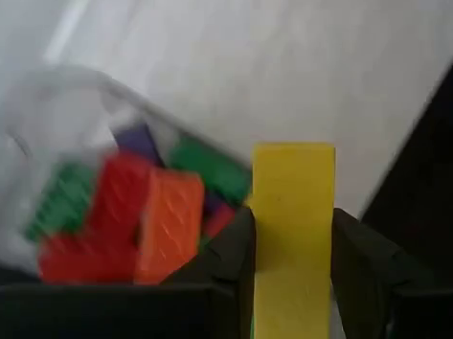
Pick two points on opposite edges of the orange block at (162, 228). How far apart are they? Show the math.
Physical size ≈ 3.8 cm
Edge pixels: (141, 225), (199, 233)
Size in pixels = √((199 - 141)² + (233 - 225)²) = 59 px
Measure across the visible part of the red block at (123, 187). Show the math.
Physical size ≈ 6.7 cm
Edge pixels: (106, 240), (134, 154)
Size in pixels = √((134 - 106)² + (240 - 154)²) = 90 px
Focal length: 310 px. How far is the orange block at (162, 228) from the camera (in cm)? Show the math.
Depth = focal length · physical size / size in pixels = 310 · 3.8 / 59 = 20.0 cm
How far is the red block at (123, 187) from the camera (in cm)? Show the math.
Depth = focal length · physical size / size in pixels = 310 · 6.7 / 90 = 23.1 cm
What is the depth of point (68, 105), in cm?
22.9
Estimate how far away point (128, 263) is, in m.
0.224
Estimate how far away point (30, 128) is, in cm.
22.5
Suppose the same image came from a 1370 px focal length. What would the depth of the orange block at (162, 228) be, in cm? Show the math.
Depth = focal length · physical size / size in pixels = 1370 · 3.8 / 59 = 88.2 cm
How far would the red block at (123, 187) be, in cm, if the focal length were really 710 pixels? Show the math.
Depth = focal length · physical size / size in pixels = 710 · 6.7 / 90 = 52.9 cm
